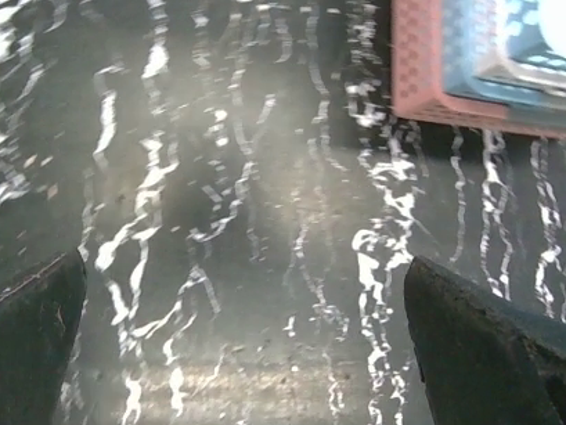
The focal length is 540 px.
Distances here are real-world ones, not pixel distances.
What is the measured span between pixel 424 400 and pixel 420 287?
0.384 metres

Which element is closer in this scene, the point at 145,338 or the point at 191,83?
the point at 145,338

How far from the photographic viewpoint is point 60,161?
40.7 cm

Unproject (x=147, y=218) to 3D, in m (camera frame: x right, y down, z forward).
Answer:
(-0.107, 0.004, 0.425)

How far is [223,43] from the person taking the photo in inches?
17.95

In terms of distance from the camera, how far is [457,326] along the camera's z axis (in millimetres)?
115

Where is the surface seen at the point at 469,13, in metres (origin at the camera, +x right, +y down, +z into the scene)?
(0.132, -0.141, 0.387)

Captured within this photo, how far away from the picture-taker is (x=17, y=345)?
10.4cm

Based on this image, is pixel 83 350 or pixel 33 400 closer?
pixel 33 400

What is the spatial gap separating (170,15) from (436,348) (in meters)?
0.393

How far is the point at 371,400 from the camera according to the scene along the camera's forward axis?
0.469m

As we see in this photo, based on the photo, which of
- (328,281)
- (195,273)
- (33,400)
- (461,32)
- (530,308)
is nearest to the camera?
(33,400)

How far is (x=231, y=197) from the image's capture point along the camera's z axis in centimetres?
44.7

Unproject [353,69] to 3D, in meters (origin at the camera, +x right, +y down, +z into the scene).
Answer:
(0.063, -0.129, 0.491)

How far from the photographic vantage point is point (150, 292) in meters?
0.420

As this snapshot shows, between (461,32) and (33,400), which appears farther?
(461,32)

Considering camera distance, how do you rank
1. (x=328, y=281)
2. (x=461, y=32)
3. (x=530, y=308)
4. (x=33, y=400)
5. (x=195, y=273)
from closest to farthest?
(x=33, y=400) < (x=461, y=32) < (x=195, y=273) < (x=328, y=281) < (x=530, y=308)

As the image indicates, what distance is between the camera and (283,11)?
47.5 centimetres

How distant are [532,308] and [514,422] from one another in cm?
48.0

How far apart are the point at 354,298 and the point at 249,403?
0.124 meters

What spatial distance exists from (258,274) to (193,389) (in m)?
0.104

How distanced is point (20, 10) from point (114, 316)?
250 mm

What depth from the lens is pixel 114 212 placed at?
41.7cm
